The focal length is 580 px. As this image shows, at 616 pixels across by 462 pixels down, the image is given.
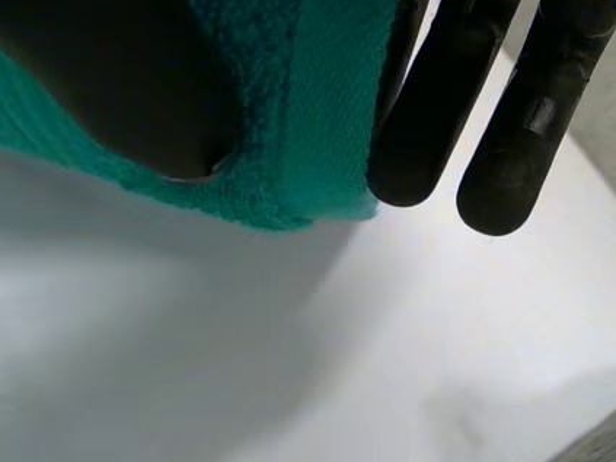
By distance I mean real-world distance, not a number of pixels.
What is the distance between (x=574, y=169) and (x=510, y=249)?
199mm

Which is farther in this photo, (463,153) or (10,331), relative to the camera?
(463,153)

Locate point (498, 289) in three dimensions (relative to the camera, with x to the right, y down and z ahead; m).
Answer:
(0.115, 0.035, 0.344)

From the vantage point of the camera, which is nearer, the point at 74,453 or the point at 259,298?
the point at 74,453

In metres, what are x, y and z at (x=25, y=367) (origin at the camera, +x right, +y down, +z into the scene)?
(-0.087, 0.042, 0.178)

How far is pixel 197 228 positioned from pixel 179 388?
0.068 m

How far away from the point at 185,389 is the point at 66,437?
4.2cm

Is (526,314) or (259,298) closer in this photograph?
(259,298)

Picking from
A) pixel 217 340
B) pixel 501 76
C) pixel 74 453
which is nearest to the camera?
pixel 74 453

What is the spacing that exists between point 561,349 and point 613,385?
4.9cm

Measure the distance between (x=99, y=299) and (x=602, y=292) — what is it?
367mm

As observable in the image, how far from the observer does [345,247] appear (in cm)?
28.6

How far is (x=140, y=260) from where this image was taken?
0.718ft

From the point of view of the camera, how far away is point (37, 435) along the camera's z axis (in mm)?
171

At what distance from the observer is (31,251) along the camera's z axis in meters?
0.197

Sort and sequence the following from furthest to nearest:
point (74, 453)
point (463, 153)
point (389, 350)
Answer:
point (463, 153)
point (389, 350)
point (74, 453)

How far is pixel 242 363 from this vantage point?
0.221 metres

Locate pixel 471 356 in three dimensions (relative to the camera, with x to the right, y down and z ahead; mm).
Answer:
(84, 65, 296)

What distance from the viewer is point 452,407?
27.0 centimetres

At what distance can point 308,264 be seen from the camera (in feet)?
0.870

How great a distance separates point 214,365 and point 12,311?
0.071m

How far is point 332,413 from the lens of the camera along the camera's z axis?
232 millimetres

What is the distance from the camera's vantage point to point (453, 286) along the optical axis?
31.8 centimetres
